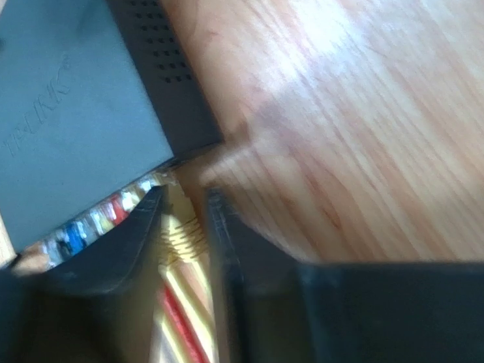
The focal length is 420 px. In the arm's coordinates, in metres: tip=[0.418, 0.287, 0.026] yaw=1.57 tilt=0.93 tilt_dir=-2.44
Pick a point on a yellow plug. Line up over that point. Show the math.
Yellow plug: at (181, 237)
Spot straight below the gripper: (205, 188)
Error right in the image ≈ -0.002 m
Error up in the image ≈ -0.016 m
Image right, in the arm's axes = (cos(yaw), sin(yaw)) = (cos(1.57), sin(1.57)) = (0.001, 1.000)
Image up, in the arm's axes = (-sin(yaw), cos(yaw)) = (-1.000, 0.001)
Move = error right × image right + error up × image up = -0.002 × (0.001, 1.000) + (-0.016) × (-1.000, 0.001) = (0.016, -0.002) m
Goal = tip + move = (0.418, 0.287) + (0.016, -0.002) = (0.434, 0.285) m
Length of the move = √(0.016² + (-0.002)²) = 0.016 m
Lined up before the move (within 0.02 m)? 0.016 < 0.02, so yes
